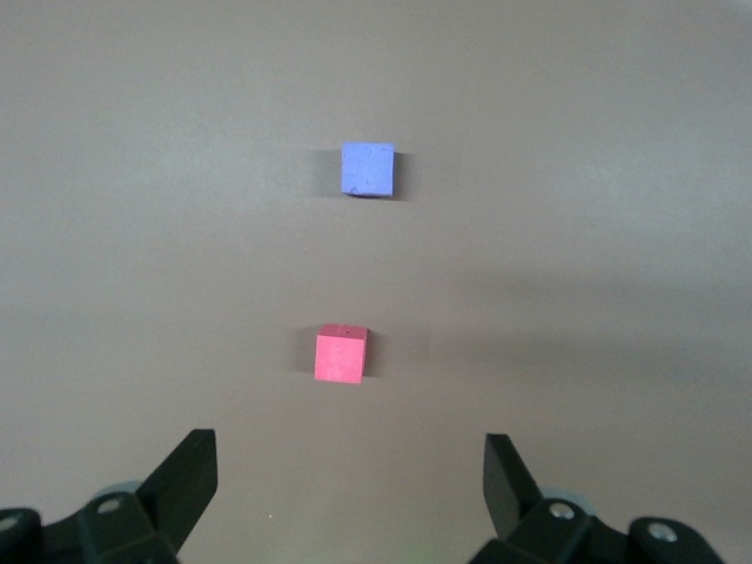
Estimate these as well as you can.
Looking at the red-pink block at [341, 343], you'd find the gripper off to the right in this shot.
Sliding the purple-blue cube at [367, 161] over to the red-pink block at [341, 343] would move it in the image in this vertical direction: down.
